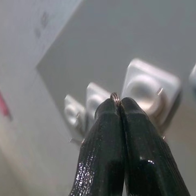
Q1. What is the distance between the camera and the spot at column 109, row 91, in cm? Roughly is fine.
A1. 16 centimetres

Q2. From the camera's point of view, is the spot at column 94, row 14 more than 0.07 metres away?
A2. yep

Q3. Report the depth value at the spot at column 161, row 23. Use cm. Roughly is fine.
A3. 10 centimetres

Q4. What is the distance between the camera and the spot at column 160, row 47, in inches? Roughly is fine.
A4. 4 inches

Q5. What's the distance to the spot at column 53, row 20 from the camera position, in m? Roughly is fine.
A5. 0.19 metres

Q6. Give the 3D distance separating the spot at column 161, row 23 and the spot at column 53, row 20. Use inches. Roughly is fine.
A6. 5 inches

